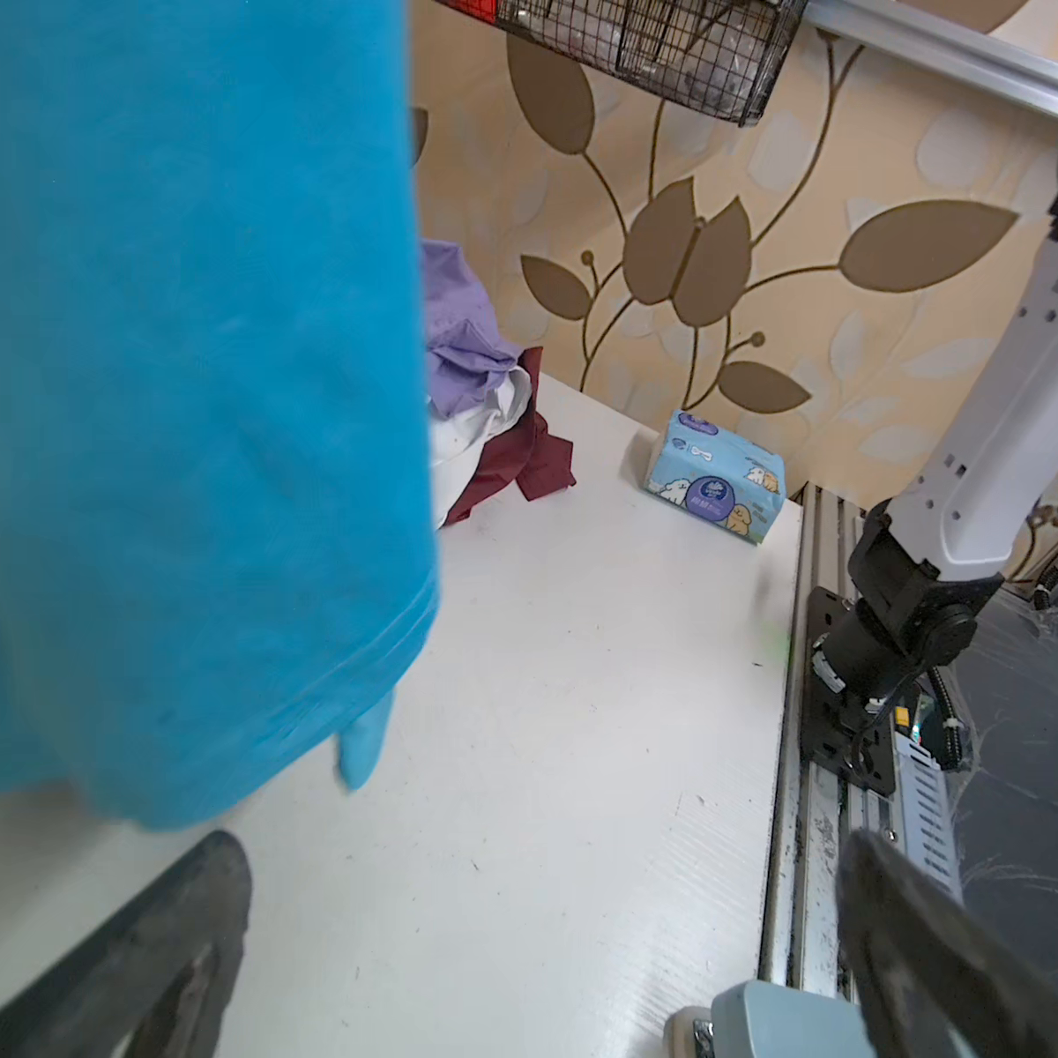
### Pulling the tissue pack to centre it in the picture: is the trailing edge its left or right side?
Right.

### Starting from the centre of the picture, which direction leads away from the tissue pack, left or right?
Left.

